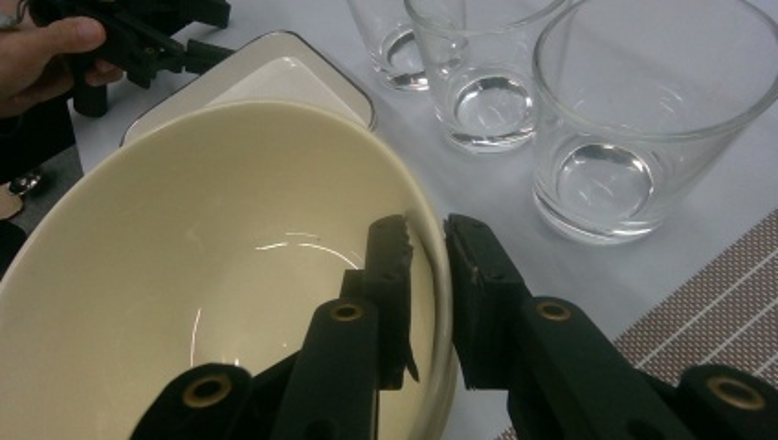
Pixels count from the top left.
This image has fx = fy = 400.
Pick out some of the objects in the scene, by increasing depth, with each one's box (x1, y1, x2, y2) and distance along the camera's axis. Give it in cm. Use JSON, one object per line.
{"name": "brown woven placemat", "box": [615, 211, 778, 387], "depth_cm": 16.2}
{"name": "clear glass cup", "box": [406, 0, 567, 152], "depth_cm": 16.4}
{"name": "clear glass cup", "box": [532, 0, 778, 244], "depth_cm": 18.0}
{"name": "clear glass cup", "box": [349, 0, 428, 90], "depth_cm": 23.5}

